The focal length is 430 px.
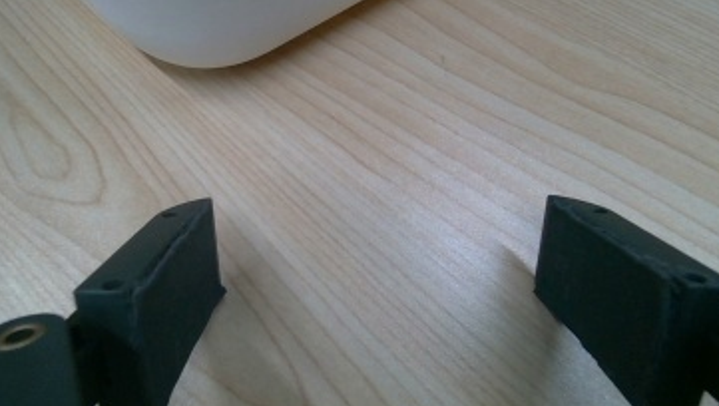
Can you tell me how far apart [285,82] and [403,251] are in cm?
6.7

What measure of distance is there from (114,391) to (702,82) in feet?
0.600

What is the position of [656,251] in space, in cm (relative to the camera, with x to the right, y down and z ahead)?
(4.5, 0.7, 6.8)

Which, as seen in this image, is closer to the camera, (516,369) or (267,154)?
(516,369)

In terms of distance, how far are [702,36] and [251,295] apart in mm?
176

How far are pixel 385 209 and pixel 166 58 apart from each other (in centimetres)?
8.1

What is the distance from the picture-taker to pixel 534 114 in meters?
0.136

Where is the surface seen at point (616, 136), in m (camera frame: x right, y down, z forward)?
(0.078, -0.020, 0.133)

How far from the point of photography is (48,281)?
4.09 inches

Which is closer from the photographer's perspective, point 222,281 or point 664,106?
point 222,281

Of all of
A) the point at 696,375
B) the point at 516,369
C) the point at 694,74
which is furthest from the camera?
the point at 694,74

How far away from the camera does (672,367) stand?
0.210 feet

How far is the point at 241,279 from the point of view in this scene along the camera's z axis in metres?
0.107

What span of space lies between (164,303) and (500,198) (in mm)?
90

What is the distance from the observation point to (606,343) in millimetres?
74

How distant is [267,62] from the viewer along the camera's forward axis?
14.1 centimetres

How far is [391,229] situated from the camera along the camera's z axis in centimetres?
11.5

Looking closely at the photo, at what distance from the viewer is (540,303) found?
0.108m

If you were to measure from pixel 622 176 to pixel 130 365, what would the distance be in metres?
0.130

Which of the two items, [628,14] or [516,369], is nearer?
[516,369]

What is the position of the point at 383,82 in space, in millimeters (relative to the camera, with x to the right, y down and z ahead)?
(8, -39, 140)

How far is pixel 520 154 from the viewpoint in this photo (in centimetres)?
12.9

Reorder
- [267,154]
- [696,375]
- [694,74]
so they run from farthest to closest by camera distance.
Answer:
1. [694,74]
2. [267,154]
3. [696,375]
